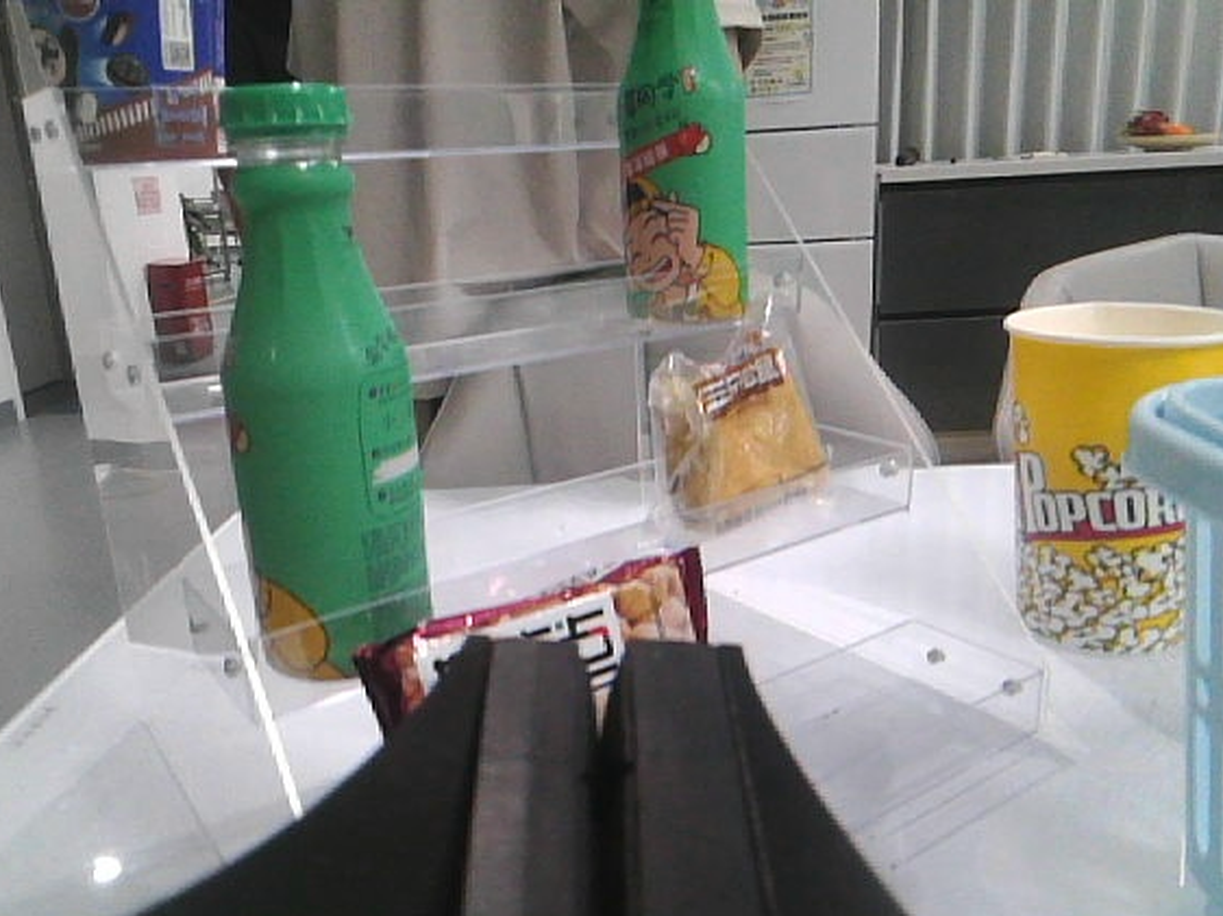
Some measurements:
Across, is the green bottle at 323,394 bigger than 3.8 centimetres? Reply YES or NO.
YES
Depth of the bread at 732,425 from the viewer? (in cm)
49.5 centimetres
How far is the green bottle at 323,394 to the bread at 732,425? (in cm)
20.5 centimetres
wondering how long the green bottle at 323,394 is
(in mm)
201 millimetres
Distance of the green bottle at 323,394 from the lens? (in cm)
35.9 centimetres
